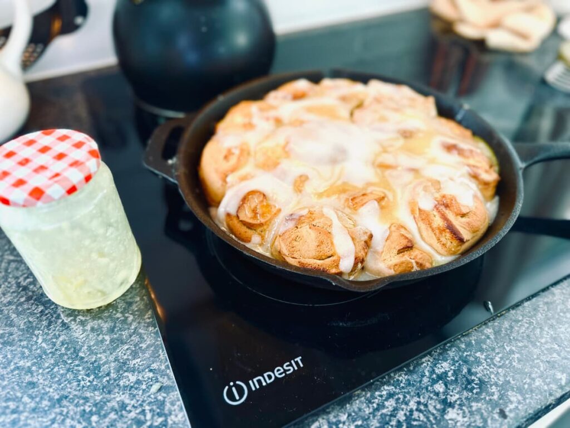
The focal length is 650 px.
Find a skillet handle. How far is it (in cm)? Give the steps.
Location: (160, 146)
Edge pixels: (156, 173), (173, 118)
Apparent span = √((173 - 156)² + (173 - 118)²) = 58 px
Actual span ≈ 4.8 cm
Distance = focal length · actual span / apparent span = 650 · 4.8 / 58 = 53.8 cm
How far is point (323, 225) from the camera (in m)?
0.49
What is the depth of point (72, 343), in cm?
48.1
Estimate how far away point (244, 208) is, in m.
0.51
